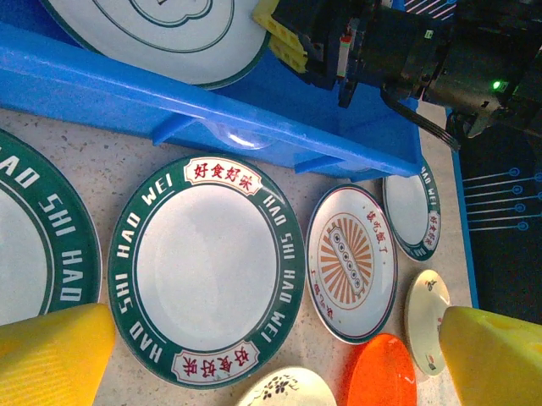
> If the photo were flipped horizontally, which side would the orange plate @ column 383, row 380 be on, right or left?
left
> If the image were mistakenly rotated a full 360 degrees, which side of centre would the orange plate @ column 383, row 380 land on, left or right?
right
